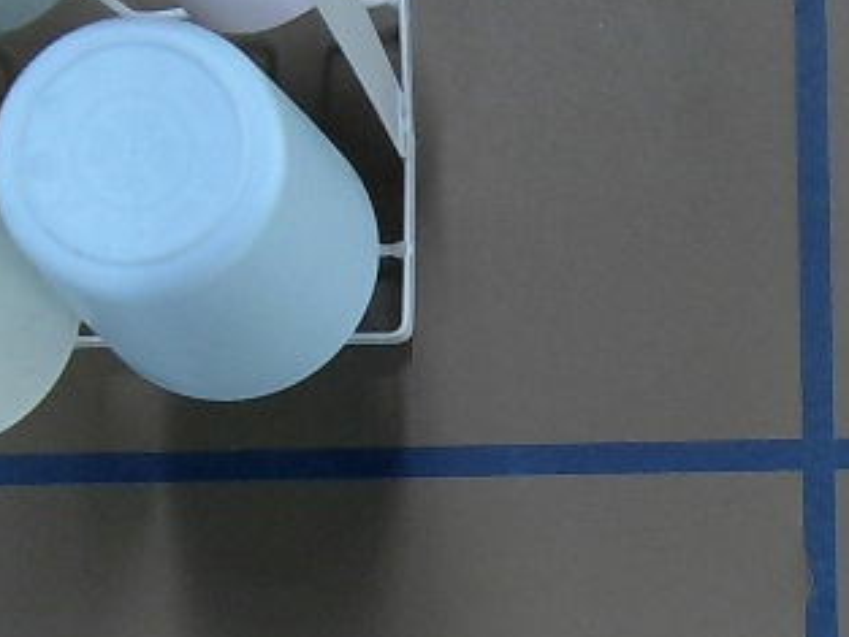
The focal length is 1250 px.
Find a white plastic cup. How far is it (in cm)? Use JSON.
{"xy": [202, 223], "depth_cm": 23.7}
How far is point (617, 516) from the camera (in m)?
0.39
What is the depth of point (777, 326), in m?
0.39
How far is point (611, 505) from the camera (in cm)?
39.1
